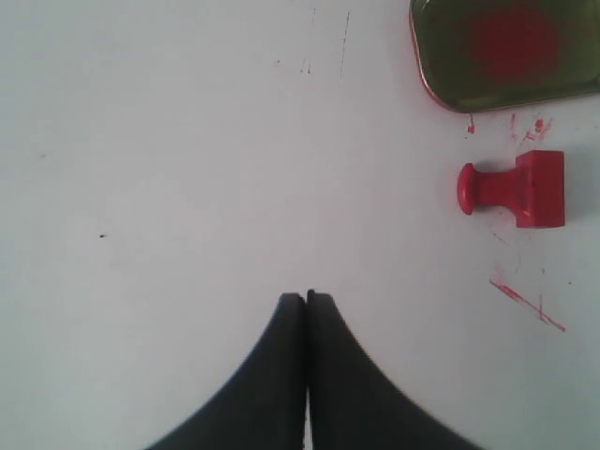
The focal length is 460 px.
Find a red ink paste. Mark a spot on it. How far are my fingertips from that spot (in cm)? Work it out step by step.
Where the fingertips would meet: pixel (305, 327), depth ≈ 12.0 cm
Red ink paste: pixel (513, 39), depth ≈ 28.0 cm
Ahead = object depth - fingertip depth = 28.0 - 12.0 = 16.0 cm
Right of the fingertips ≈ 12.7 cm
Down from the fingertips ≈ -13.1 cm
Straight-line distance = √(ahead² + right² + down²) = √(16.0² + 12.7² + (-13.1)²) = 24.3 cm
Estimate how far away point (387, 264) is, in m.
0.26
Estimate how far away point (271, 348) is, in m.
0.09
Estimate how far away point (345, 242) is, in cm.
25.4
